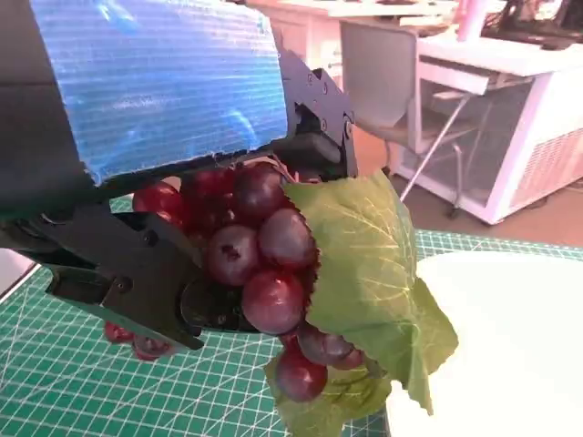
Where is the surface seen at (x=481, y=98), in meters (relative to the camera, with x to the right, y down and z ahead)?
(0.859, -0.549, 1.592)

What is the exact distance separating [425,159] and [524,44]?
22.65 inches

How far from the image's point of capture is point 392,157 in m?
2.062

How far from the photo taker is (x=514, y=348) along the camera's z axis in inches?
10.68

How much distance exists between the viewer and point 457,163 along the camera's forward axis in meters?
1.773

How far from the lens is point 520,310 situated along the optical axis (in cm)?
27.3

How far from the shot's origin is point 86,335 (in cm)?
27.3

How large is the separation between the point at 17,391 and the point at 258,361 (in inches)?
6.30

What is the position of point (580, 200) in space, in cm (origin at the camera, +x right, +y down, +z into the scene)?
(173.8, -12.0, 211.6)

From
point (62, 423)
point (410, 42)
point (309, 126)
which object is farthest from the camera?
point (410, 42)

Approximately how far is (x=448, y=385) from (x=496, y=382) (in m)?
0.036

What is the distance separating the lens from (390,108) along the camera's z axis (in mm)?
1426

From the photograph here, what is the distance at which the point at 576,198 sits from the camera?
2.133 m

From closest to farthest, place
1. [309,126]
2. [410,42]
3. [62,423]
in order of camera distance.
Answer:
1. [309,126]
2. [62,423]
3. [410,42]

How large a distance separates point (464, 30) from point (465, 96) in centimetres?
26.2

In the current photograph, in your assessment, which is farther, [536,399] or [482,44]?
[482,44]

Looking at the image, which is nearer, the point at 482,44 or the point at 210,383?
the point at 210,383

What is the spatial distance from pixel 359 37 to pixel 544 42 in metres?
0.712

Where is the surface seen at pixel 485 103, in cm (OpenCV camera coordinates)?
(87.4, -52.5, 158.2)

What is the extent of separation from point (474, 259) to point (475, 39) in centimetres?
147.8

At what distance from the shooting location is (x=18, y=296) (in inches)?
11.94

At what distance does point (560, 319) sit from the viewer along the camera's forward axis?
0.267 metres
